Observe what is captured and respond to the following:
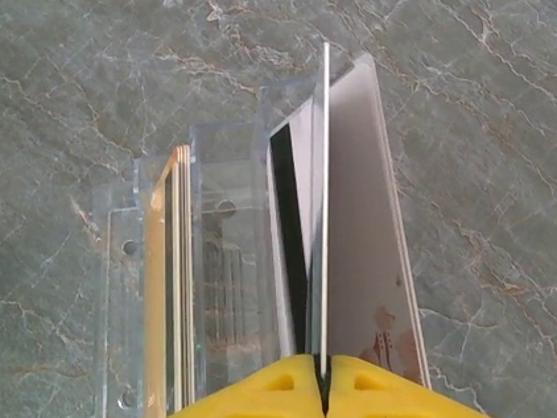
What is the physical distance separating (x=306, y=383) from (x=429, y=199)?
163mm

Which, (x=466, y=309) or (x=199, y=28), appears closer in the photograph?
(x=466, y=309)

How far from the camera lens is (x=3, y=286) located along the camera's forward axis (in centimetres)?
23.2

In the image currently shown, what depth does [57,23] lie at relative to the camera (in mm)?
269

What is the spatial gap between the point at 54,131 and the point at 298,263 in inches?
6.46

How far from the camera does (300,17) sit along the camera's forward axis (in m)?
0.26

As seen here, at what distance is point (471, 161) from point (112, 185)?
0.17 m

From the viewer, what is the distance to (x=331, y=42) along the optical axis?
0.25 meters

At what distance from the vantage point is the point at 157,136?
24.6 centimetres

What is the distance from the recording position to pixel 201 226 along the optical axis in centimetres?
22.7

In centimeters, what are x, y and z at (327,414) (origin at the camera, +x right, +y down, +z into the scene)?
(0.7, 2.8, 7.1)

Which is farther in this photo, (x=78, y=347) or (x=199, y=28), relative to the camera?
(x=199, y=28)

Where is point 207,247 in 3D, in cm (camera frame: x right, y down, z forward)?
(-3.0, 1.6, 22.7)

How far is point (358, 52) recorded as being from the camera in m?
0.25

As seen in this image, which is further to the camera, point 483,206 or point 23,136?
point 23,136

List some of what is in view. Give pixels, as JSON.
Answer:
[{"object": "thin credit card", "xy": [324, 194]}, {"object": "grey card", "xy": [367, 234]}]

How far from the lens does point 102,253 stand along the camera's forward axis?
0.23m

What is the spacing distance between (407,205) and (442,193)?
18mm
